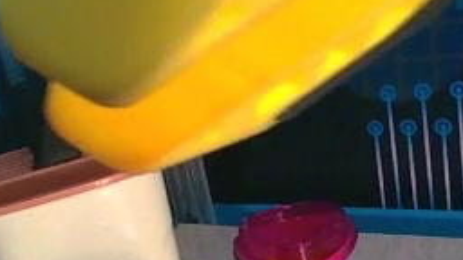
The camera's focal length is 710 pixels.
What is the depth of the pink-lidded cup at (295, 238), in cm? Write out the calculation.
True size: about 8.8 cm
Opposite edges: (243, 225), (352, 252)
Apparent size = sqrt((352 - 243)^2 + (252 - 225)^2) = 112 px
Depth = focal length * true size / apparent size = 710 * 8.8 / 112 = 55.8 cm
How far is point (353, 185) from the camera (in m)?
0.818
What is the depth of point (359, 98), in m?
0.767
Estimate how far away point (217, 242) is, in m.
0.805
